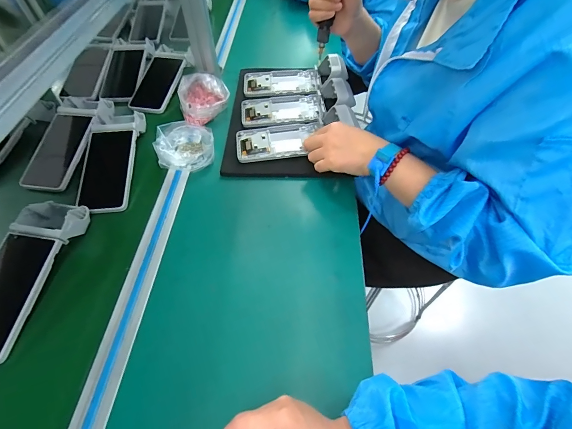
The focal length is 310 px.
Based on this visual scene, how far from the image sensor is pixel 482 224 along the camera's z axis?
0.37 meters

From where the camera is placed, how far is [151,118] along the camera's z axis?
0.65 meters

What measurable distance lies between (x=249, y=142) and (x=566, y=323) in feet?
4.87

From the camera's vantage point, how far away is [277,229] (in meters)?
0.51

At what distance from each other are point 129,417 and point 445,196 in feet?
1.48

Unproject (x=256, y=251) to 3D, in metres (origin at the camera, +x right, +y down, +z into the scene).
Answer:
(-0.047, 0.060, 0.496)

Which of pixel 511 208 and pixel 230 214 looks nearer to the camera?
pixel 511 208

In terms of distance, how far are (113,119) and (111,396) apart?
20.18 inches

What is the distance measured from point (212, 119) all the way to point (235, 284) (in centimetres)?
36.5

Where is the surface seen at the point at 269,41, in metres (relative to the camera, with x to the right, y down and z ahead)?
(-0.060, -0.617, 1.099)

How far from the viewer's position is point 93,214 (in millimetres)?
500

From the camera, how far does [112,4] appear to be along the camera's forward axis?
21.92 inches

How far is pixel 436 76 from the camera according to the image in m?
0.41

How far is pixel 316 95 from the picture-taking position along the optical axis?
660 millimetres

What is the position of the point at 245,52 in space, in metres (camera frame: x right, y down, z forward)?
(-0.148, -0.588, 1.116)

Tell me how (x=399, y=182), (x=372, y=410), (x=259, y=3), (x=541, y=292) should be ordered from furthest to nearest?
(x=541, y=292)
(x=259, y=3)
(x=399, y=182)
(x=372, y=410)

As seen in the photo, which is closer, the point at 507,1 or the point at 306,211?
the point at 507,1

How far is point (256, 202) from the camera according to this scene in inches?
21.12

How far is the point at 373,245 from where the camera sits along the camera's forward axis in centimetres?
59.1

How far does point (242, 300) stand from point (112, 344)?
0.17m

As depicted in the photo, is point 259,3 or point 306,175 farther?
point 259,3

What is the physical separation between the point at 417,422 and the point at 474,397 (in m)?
0.07

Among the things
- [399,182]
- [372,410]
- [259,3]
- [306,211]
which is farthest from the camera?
[259,3]
